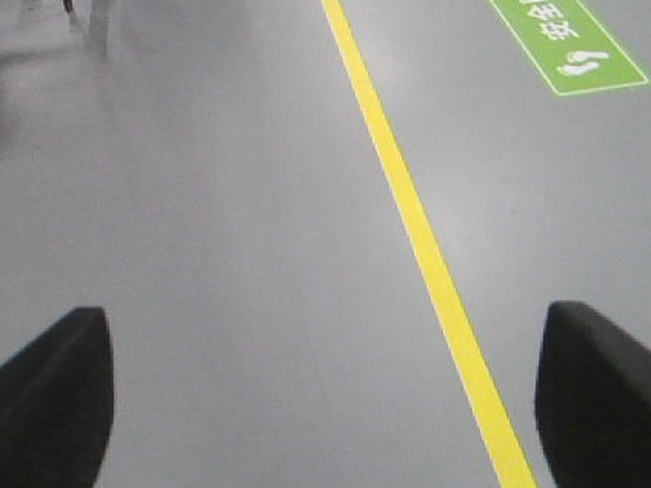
Seen from the camera, pixel 299,210 lies at a depth of 163 centimetres.
The range from the camera to pixel 451,179 is 168 centimetres.
From where the picture was taken, pixel 403,331 is about 141 centimetres away.
